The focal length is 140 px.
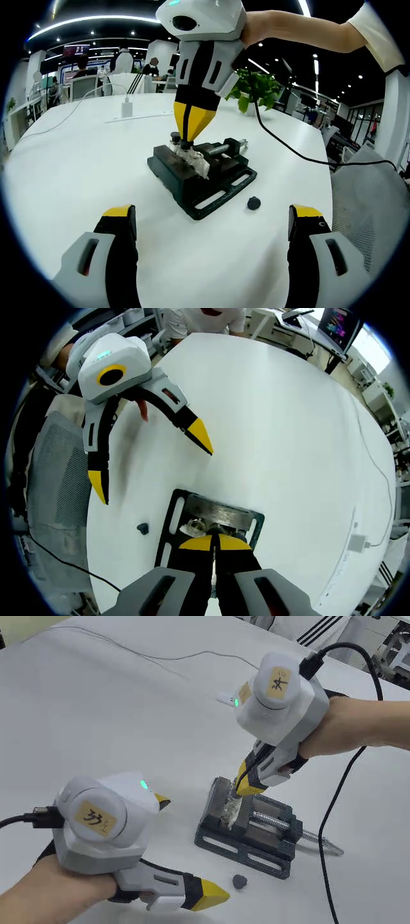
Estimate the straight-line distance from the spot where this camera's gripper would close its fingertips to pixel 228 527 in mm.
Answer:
22

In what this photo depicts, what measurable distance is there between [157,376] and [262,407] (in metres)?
0.185

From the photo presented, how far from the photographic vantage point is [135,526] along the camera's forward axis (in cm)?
18.1

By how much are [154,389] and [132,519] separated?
0.627 feet

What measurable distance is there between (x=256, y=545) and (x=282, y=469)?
0.408 ft

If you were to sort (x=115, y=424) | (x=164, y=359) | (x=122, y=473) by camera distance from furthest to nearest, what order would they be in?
(x=164, y=359)
(x=115, y=424)
(x=122, y=473)

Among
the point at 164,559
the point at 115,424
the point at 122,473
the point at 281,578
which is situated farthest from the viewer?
the point at 115,424

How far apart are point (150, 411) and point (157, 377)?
0.366 ft

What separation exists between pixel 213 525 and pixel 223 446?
0.117m

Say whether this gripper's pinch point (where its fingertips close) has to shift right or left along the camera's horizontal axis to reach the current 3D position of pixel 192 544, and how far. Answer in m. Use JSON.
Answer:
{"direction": "left", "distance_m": 0.018}

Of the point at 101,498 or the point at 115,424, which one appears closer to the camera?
the point at 101,498

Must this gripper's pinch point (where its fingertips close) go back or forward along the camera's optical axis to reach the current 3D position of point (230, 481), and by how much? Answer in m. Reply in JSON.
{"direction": "forward", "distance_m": 0.068}

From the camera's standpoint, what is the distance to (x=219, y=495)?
7.48 inches

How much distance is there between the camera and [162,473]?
0.196 m

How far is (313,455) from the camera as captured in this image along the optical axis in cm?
20.0

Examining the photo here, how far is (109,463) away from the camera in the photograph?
0.202 m

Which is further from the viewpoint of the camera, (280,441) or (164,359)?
(164,359)

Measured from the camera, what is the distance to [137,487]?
193 millimetres

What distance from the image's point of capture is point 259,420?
0.212m

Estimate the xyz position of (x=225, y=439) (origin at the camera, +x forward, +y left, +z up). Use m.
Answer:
(0.205, -0.020, 0.049)

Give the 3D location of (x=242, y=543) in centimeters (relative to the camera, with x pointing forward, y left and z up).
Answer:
(8.9, -2.2, -5.3)

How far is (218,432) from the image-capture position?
20.8 centimetres

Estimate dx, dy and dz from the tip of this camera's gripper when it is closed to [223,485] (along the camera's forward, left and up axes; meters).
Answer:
(0.067, -0.013, 0.042)

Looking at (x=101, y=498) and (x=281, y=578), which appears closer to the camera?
(x=281, y=578)

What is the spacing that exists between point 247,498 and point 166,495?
0.120 m

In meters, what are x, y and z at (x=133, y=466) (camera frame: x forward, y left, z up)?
(0.199, 0.132, 0.008)

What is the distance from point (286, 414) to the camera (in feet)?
0.706
